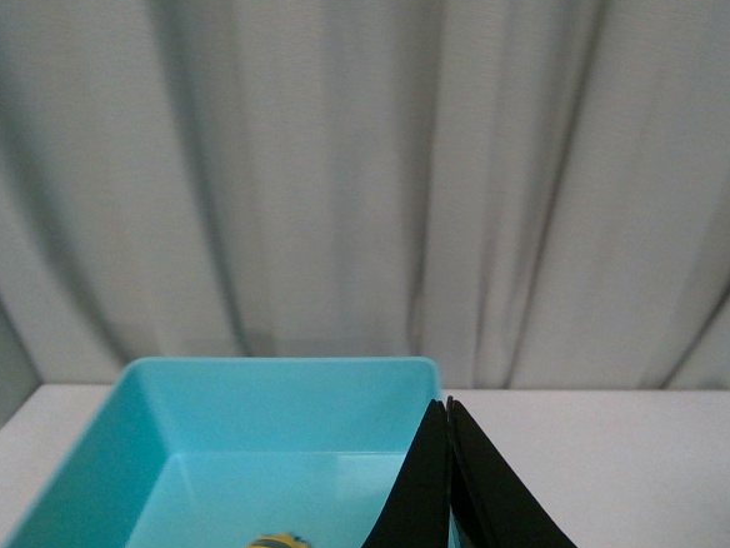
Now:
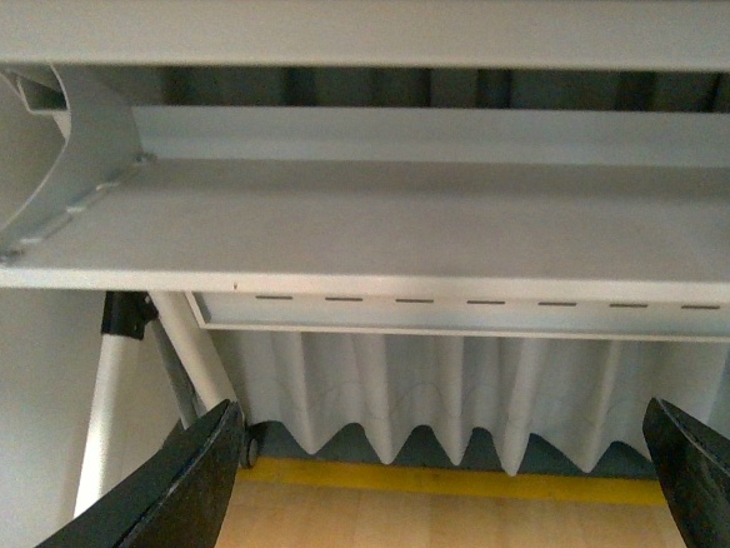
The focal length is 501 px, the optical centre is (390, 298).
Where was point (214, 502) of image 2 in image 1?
on the gripper
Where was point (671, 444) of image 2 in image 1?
on the gripper
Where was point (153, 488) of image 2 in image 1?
on the gripper
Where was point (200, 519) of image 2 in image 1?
on the gripper
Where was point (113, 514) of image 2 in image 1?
on the gripper
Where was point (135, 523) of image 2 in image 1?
on the gripper
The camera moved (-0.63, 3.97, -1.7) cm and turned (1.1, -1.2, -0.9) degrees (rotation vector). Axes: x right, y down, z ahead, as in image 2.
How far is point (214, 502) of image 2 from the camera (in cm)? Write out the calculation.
In image 1: it moves with the camera, so can't triangulate
Depth ~ 8.6 cm
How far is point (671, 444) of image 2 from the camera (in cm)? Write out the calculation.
In image 1: it moves with the camera, so can't triangulate
Depth ~ 8.9 cm
